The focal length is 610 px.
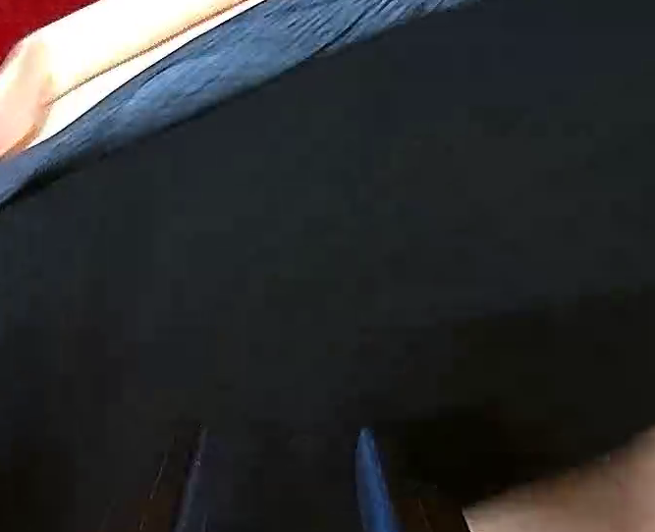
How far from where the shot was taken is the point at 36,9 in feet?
0.837

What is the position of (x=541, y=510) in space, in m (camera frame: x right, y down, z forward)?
(0.056, 0.062, 0.139)

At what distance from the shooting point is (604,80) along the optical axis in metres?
0.168

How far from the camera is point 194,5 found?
236 mm

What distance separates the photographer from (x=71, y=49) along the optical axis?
10.22 inches

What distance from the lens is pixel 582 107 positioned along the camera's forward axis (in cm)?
16.7

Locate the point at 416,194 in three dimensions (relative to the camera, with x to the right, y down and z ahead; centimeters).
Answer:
(2.6, -2.0, 17.1)

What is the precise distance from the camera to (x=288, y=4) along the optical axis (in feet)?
0.708

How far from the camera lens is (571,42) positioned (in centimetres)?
17.7

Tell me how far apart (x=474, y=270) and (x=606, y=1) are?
11.1 cm

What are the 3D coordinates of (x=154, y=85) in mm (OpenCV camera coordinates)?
(-67, -72, 223)

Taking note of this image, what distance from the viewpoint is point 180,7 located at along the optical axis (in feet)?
0.782

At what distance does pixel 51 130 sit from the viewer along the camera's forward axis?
264 mm
